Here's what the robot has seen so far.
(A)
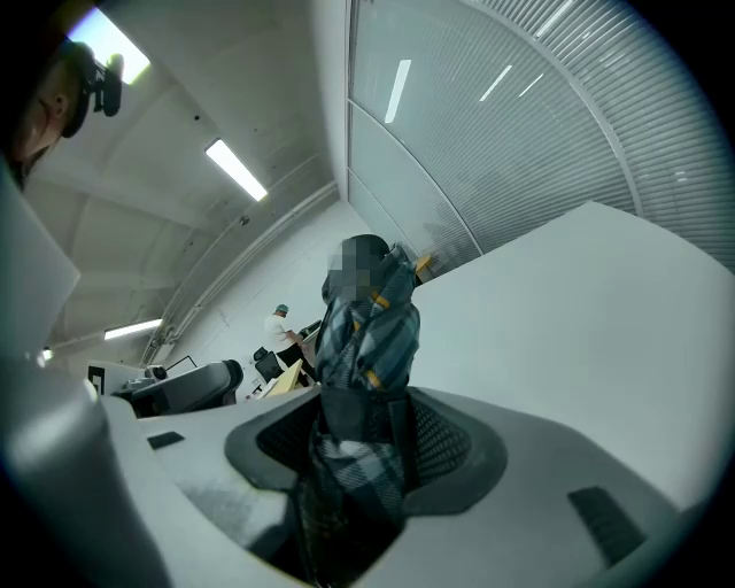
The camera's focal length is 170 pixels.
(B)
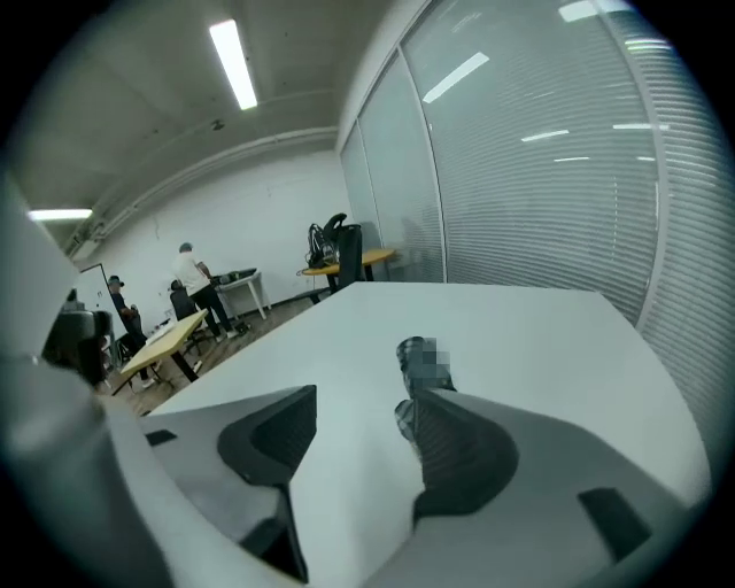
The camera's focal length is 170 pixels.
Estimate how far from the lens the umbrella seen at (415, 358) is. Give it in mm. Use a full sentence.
Along the camera's viewing axis, the umbrella seen at (415, 358) is 235 mm out.

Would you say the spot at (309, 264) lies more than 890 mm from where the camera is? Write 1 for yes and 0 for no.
1

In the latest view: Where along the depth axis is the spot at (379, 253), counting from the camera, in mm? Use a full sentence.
Relative to the camera, the spot at (379, 253) sits at a depth of 1730 mm.

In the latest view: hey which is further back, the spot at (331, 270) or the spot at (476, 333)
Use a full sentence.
Between the spot at (331, 270) and the spot at (476, 333), the greater distance from the camera belongs to the spot at (331, 270).

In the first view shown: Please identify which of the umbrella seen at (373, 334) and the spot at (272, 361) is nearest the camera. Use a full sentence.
Checking the umbrella seen at (373, 334) against the spot at (272, 361), the one with less depth is the umbrella seen at (373, 334).

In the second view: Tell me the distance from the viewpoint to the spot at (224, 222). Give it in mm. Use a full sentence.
As far as I can tell, the spot at (224, 222) is 2292 mm from the camera.

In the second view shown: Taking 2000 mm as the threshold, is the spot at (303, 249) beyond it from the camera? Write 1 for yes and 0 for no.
1

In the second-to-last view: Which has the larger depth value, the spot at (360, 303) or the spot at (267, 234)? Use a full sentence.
Measured from the camera, the farther of the spot at (360, 303) and the spot at (267, 234) is the spot at (267, 234).

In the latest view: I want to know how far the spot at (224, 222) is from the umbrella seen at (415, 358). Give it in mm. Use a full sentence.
The direct distance between the spot at (224, 222) and the umbrella seen at (415, 358) works out to 3497 mm.

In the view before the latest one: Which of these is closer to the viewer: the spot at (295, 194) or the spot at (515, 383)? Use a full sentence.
The nearer to the camera, of the spot at (295, 194) and the spot at (515, 383), is the spot at (515, 383).

